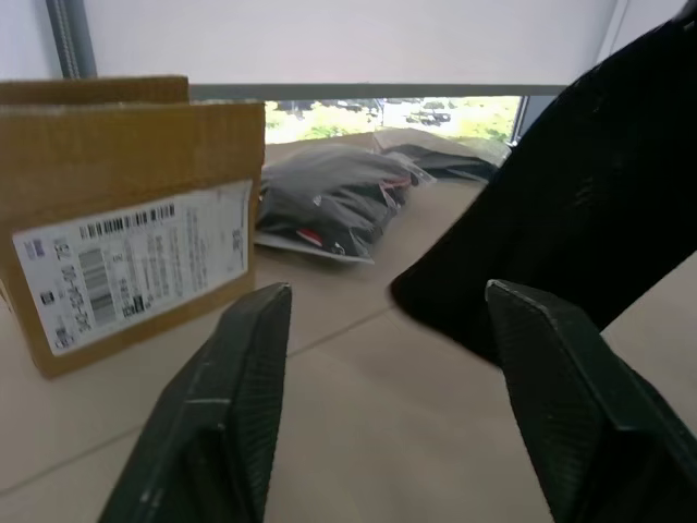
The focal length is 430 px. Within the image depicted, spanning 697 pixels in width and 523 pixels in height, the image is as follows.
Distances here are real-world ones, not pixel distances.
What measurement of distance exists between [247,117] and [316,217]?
0.353ft

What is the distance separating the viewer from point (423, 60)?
2.799ft

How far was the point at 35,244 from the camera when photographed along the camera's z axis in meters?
0.18

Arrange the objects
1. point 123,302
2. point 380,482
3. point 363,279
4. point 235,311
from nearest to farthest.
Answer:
point 235,311
point 380,482
point 123,302
point 363,279

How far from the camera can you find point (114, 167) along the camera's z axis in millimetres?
192

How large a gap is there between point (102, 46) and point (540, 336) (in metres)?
0.60

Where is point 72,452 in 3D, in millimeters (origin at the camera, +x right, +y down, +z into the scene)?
(-122, 84, 187)

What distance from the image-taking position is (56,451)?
0.612 ft

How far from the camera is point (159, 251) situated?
9.17 inches

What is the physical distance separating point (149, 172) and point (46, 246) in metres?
0.06

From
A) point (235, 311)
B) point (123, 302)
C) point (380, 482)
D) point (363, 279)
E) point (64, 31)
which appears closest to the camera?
point (235, 311)

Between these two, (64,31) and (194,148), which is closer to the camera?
(194,148)

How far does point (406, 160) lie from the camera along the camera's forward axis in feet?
1.78

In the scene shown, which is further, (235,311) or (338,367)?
(338,367)

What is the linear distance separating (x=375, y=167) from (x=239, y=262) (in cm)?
18.9

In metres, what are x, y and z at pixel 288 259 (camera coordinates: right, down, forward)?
(-0.049, -0.003, 0.349)

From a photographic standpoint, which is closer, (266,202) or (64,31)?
(266,202)

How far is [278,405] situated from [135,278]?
0.591 ft

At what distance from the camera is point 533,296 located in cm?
8.2

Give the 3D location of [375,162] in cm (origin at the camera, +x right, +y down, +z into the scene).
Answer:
(2.6, -9.9, 42.4)

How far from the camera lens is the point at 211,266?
0.27m

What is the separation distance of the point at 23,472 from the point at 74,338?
0.210 feet

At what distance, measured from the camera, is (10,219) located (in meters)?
0.17
